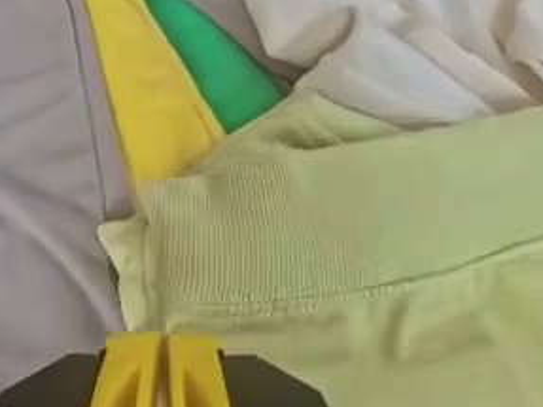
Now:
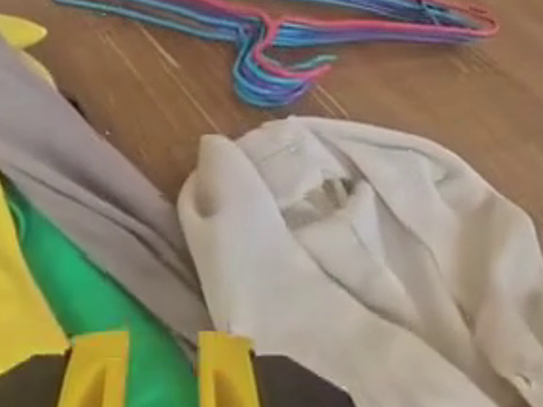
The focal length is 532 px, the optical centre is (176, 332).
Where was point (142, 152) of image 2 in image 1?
out of view
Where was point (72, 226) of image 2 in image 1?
out of view
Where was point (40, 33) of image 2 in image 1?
out of view
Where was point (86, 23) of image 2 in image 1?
out of view
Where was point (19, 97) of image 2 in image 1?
out of view
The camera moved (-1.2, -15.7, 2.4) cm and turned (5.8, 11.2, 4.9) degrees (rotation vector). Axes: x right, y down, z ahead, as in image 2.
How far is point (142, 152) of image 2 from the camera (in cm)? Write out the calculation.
Same point in image 1: out of view, so can't triangulate
Estimated depth ≈ 48.6 cm
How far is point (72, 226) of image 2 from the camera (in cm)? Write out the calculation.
Same point in image 1: out of view, so can't triangulate
Estimated depth ≈ 36.5 cm
